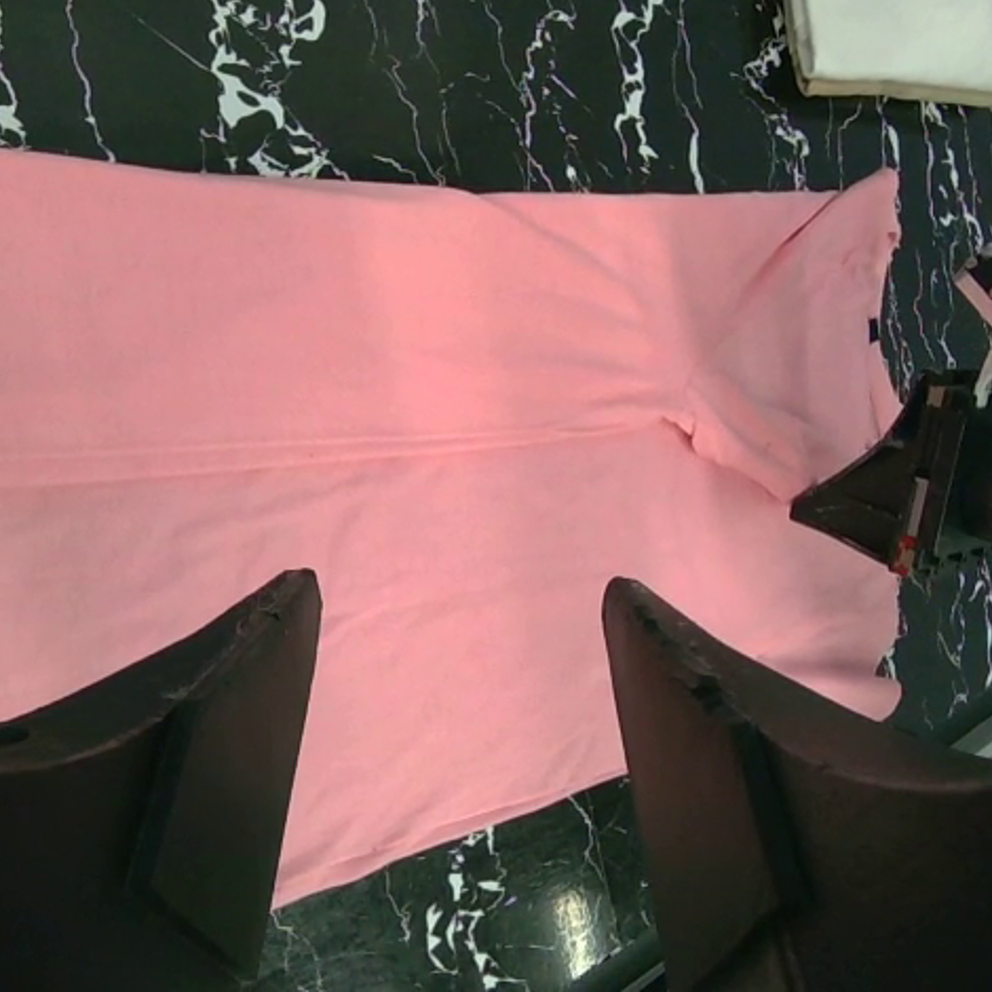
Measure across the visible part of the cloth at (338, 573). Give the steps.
Real size ≈ 31.2 cm
Edge pixels: (327, 885), (353, 184)
Size in pixels = √((353 − 327)² + (885 − 184)²) = 701 px
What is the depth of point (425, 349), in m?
0.384
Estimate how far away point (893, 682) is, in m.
0.550
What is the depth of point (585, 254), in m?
0.430
